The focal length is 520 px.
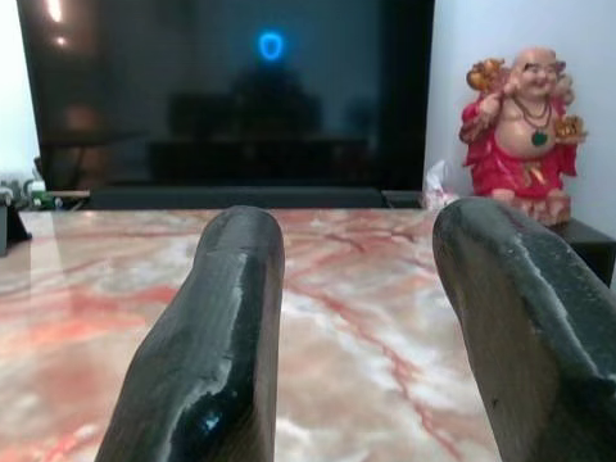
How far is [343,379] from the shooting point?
1.236 feet

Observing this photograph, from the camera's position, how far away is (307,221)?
2.665ft

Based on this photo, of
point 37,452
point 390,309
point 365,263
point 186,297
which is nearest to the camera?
point 186,297

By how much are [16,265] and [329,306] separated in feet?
1.309

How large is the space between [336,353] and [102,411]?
0.177 meters

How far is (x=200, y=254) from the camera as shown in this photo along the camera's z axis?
0.083 m

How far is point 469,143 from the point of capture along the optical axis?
1345mm

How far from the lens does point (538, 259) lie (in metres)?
0.071

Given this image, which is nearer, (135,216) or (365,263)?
(365,263)

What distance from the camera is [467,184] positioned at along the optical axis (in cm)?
160.2

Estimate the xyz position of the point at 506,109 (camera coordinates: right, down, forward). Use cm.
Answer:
(51.6, -31.4, 135.0)

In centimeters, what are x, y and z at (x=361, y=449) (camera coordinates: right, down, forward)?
(3.2, 13.0, 30.4)

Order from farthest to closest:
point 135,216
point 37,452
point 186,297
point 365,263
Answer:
point 135,216 → point 365,263 → point 37,452 → point 186,297

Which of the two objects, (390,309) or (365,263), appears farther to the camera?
(365,263)

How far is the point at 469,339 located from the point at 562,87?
1515 mm

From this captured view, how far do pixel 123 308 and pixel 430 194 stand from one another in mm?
1113

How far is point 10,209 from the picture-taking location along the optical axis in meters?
0.681

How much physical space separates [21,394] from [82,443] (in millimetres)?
84

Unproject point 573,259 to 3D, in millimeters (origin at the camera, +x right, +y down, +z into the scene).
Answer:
(37, 4, 71)

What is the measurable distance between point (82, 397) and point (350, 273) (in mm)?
315

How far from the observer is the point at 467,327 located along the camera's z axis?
0.092 metres

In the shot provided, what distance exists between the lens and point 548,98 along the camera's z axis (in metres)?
1.365

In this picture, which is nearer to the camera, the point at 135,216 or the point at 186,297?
the point at 186,297
